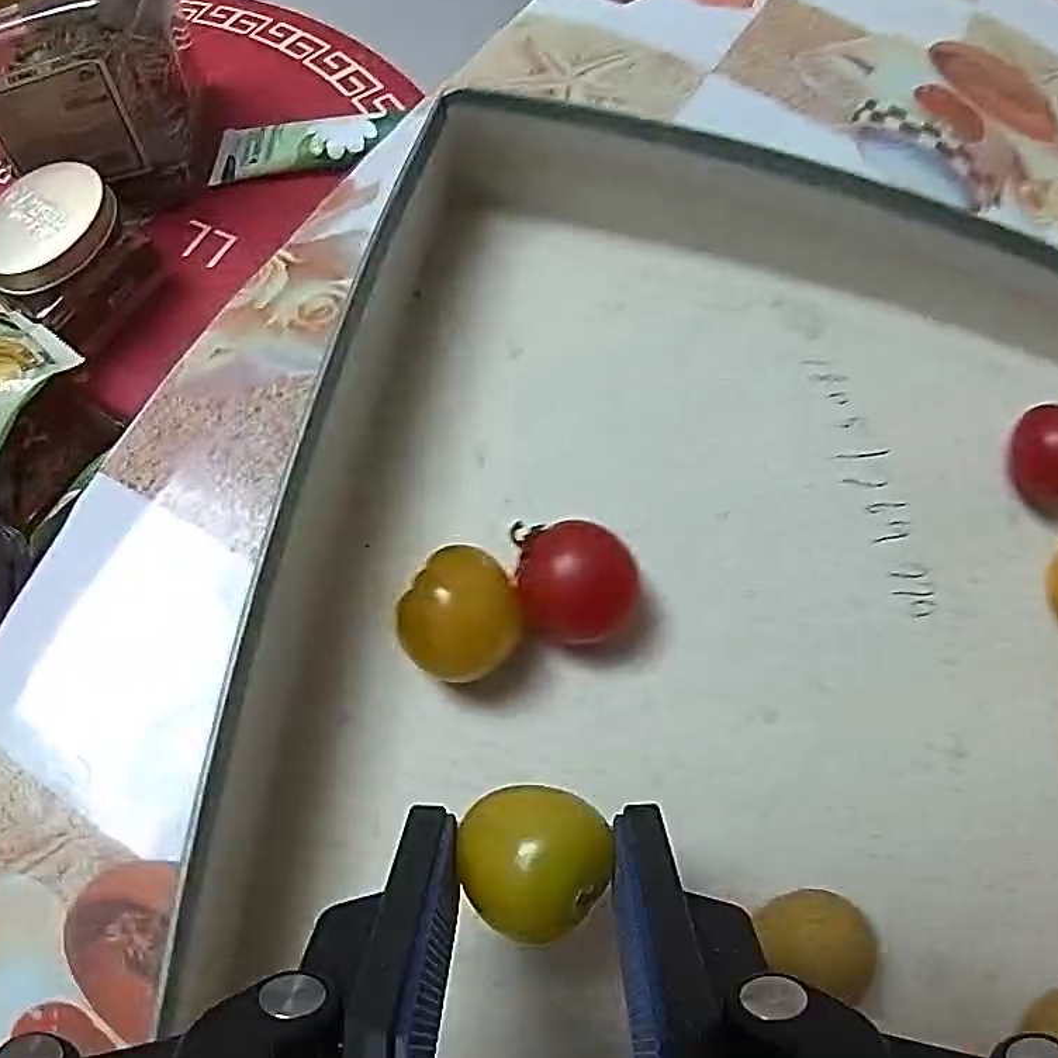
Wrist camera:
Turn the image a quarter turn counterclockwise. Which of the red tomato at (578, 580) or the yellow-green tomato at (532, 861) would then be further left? the red tomato
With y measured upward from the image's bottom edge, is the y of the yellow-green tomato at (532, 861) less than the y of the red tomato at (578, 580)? yes
